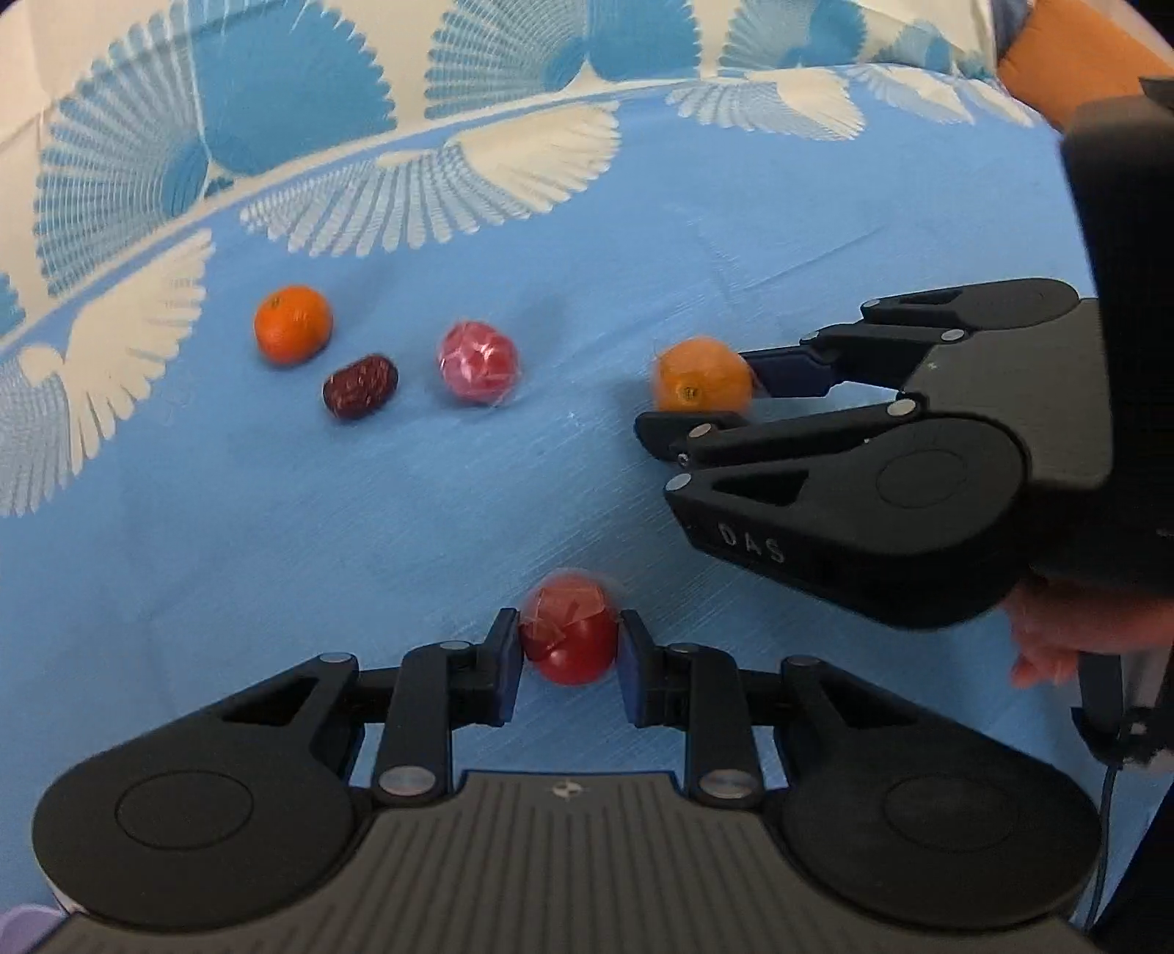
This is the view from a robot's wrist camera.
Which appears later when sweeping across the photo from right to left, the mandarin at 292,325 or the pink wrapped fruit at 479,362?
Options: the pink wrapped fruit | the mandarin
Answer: the mandarin
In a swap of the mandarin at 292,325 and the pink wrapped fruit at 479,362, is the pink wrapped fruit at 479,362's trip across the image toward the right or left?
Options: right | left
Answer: left
